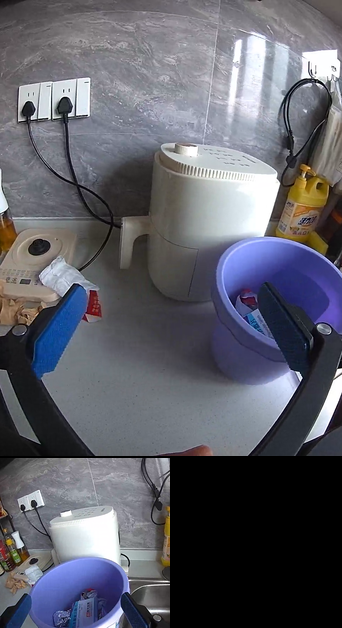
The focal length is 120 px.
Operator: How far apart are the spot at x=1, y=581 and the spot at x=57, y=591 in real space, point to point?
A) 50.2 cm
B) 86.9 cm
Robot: A
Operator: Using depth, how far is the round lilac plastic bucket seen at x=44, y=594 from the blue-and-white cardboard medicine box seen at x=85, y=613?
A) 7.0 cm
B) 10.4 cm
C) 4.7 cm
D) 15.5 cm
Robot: B
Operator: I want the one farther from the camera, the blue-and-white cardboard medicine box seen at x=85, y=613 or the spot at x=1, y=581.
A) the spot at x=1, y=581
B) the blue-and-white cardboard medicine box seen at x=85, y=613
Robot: A
